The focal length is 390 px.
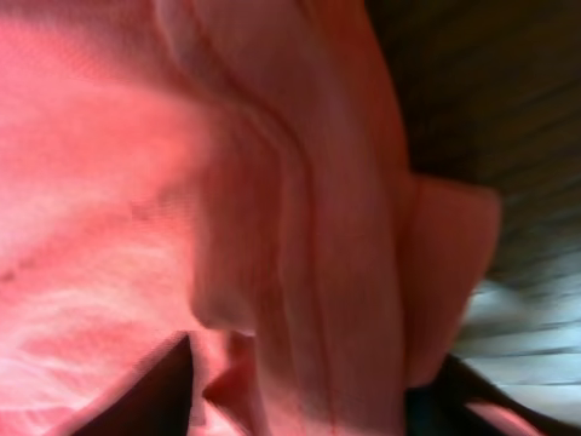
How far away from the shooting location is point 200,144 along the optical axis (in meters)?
0.077

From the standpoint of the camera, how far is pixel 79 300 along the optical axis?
4.46 inches

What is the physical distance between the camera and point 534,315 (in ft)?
0.248

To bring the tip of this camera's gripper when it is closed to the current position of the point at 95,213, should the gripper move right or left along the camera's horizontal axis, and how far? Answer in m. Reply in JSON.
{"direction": "left", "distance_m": 0.047}

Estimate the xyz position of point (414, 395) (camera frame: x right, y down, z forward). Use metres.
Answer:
(0.020, 0.029, 0.064)

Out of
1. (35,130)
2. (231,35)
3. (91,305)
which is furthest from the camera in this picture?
(91,305)

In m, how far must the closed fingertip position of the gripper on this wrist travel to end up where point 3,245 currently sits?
0.091

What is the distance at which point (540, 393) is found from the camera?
8.5cm

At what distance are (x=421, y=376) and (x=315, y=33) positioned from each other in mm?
60

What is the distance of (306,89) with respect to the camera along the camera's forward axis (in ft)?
0.206

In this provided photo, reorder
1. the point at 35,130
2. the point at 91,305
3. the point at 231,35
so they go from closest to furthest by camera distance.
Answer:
the point at 231,35
the point at 35,130
the point at 91,305

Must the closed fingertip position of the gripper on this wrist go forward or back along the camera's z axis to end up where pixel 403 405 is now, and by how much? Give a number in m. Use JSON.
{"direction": "back", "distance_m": 0.028}

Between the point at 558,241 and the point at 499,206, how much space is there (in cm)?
1.1

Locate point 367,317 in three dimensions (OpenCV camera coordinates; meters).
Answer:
(0.013, 0.017, 0.069)

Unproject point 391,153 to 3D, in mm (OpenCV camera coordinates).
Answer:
(17, -11, 66)

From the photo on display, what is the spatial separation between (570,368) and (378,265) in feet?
0.156

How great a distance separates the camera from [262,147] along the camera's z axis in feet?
0.231

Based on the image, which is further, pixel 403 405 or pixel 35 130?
pixel 35 130

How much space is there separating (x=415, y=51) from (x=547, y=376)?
0.070 metres

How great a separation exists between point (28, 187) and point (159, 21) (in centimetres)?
6.3

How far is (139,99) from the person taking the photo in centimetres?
7.6

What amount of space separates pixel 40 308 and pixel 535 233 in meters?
0.135

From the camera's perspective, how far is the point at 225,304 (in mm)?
84

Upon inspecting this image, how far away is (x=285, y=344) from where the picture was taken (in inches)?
2.99

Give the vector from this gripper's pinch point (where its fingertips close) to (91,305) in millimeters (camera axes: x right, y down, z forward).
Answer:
(-56, -9, 17)

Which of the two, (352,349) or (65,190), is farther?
(65,190)
